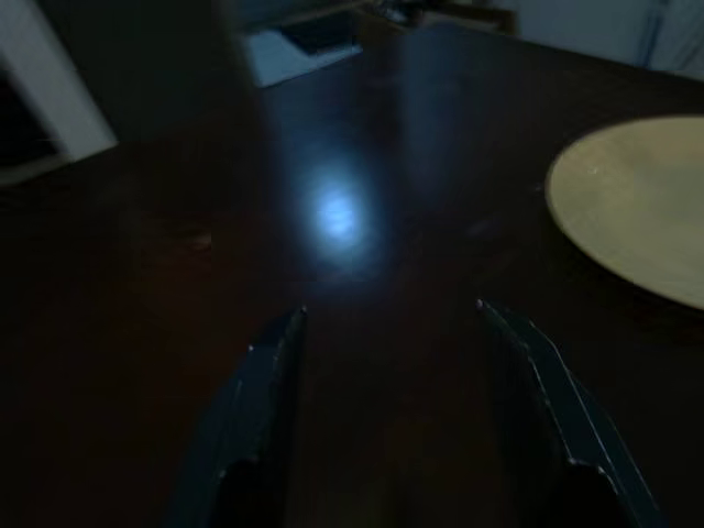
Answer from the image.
Query: Relative to the camera, is the surface at <593, 145> farther off than the surface at <435, 422>? (Y/N)
Result: Y
Query: Please give distance of the surface at <435, 422> from the surface at <336, 157>.
Result: ~27 cm
Query: Depth of the surface at <336, 157> minus depth of the surface at <491, 308>?
Result: ~30 cm
Query: Guess how far the surface at <496, 241> is from the lens.
Result: ~29 cm
Query: Estimate how far from the lens the surface at <424, 417> is.
Result: ~21 cm
Query: How far apart, point to point, are the surface at <424, 417> and the surface at <496, 241>?
Result: ~13 cm
